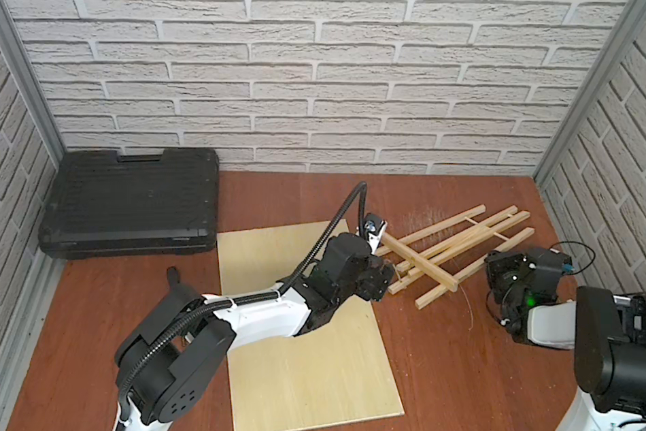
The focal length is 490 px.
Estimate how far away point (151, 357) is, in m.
0.48
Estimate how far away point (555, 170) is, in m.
1.21
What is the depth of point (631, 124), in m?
0.95
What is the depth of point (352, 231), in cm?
111.8
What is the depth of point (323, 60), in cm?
102.9
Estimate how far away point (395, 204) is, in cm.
118.5
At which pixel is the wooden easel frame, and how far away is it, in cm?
(449, 251), 104.8 cm
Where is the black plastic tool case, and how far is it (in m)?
(104, 205), 1.073 m
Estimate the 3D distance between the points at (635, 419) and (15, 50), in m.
1.16
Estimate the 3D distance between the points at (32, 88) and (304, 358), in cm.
79.4
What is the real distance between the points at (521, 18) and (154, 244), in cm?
86.0
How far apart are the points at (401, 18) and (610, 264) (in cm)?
65.5
